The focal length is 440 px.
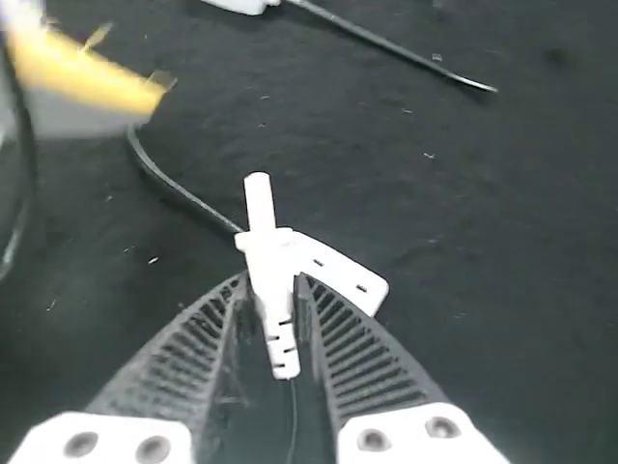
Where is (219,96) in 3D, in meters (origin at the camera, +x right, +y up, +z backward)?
(-0.044, 0.067, -0.230)

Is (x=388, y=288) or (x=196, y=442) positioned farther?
(x=388, y=288)

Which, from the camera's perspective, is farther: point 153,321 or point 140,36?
point 140,36

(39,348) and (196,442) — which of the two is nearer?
(196,442)

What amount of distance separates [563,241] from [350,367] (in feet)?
0.57

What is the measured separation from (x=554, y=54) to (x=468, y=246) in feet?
0.43

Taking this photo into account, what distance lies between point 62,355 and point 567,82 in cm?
29.1

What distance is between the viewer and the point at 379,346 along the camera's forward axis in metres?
0.10

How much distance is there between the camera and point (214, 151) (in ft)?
0.72

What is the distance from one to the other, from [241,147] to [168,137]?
0.04m

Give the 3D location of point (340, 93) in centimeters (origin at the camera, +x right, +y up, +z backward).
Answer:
(2.0, 7.1, -23.5)

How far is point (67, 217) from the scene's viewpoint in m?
0.20

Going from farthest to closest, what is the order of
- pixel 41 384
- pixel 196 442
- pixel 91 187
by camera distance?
1. pixel 91 187
2. pixel 41 384
3. pixel 196 442

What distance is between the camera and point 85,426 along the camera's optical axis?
73mm

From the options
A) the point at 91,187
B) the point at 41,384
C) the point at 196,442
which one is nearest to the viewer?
the point at 196,442

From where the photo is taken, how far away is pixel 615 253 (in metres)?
0.22

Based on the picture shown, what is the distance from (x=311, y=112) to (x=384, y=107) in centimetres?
4.0

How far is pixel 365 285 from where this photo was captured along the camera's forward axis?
0.18m

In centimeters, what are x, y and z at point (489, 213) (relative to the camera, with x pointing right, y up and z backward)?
(9.2, 0.6, -21.9)

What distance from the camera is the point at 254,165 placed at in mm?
219

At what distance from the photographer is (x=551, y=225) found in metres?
0.22

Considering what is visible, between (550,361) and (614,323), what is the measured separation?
3.9cm

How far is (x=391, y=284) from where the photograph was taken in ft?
0.67
